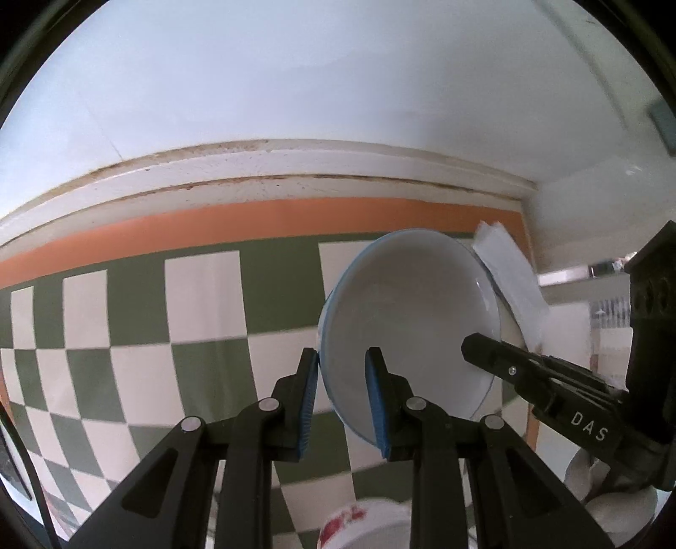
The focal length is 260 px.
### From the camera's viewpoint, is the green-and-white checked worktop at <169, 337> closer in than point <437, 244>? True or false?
False.

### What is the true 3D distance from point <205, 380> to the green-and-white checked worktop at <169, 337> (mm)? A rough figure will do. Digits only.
51

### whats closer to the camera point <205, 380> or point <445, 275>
point <445, 275>

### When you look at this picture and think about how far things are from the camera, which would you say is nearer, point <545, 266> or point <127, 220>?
point <127, 220>

